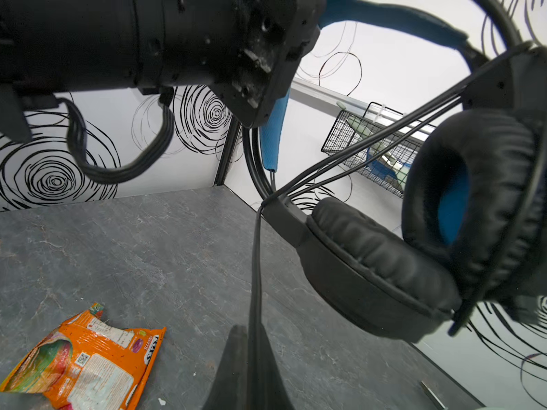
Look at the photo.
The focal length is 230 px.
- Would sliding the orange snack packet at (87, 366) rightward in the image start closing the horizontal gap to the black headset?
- Yes.
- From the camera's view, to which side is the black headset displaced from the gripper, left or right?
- Right.
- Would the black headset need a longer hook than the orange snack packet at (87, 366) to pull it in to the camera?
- No.
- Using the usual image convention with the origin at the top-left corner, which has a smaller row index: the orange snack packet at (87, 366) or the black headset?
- The black headset.
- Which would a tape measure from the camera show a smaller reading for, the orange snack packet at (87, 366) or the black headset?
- The black headset.
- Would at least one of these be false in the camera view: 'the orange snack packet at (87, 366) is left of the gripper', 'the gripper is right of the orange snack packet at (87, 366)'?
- No.
